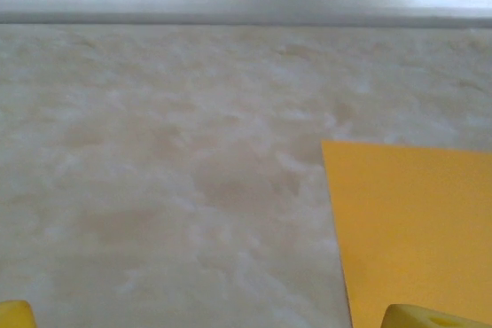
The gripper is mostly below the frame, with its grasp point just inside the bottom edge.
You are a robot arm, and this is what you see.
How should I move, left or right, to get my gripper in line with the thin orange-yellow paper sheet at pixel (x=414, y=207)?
right
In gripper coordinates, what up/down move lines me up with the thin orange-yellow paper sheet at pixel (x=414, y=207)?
down by 35 mm
